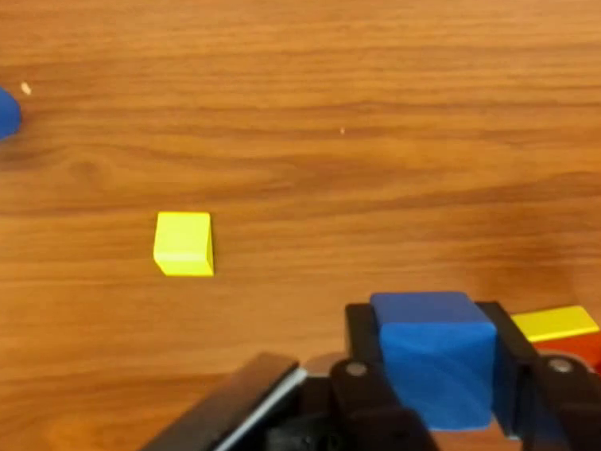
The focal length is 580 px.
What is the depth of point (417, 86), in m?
0.30
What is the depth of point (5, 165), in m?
0.33
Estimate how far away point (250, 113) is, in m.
0.31
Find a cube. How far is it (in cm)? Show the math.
Position in the image: (436, 373)
Endpoints: (433, 292), (438, 430)
Apparent span = √((438 - 433)² + (430 - 292)²) = 138 px
Real span ≈ 4.0 cm
Depth = focal length × real span / apparent span = 580 × 4.0 / 138 = 16.8 cm
